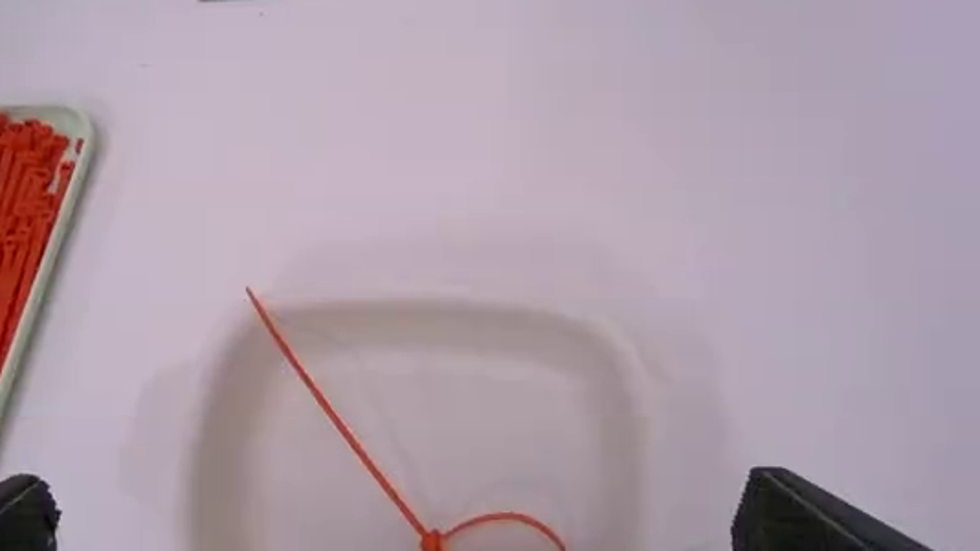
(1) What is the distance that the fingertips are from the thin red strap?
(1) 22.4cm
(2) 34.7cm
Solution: 1
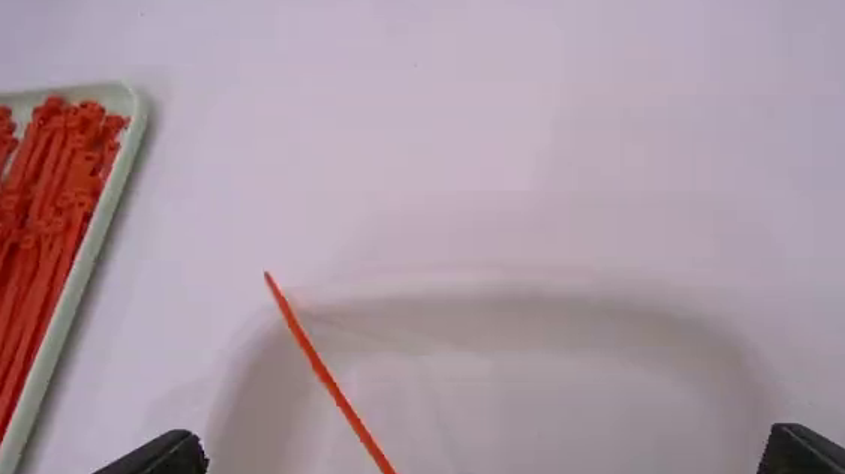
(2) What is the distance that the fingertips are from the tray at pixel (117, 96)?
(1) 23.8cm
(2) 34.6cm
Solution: 2
